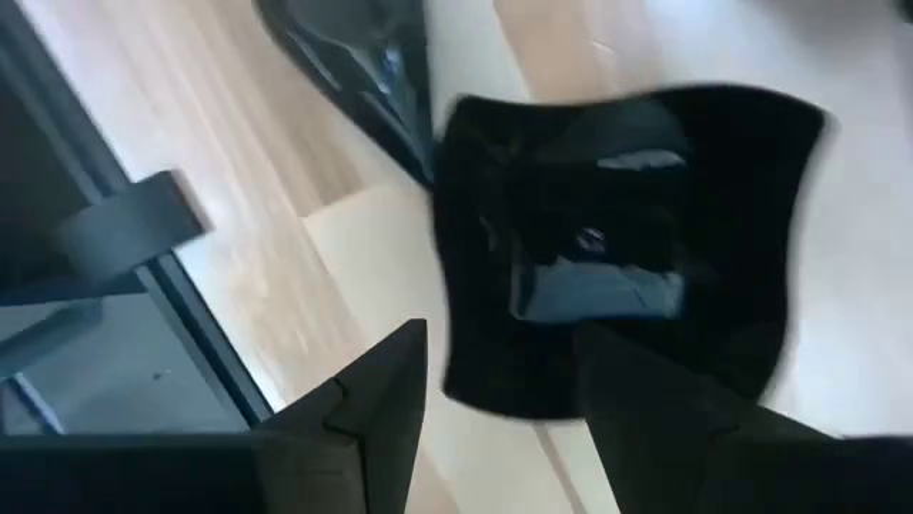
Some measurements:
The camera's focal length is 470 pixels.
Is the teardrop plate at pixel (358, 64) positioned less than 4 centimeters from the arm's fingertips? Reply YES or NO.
NO
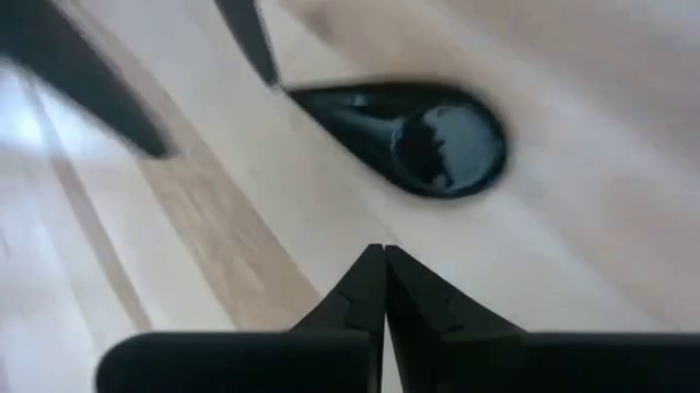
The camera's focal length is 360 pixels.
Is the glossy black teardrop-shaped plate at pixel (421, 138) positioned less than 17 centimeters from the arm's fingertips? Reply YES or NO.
YES
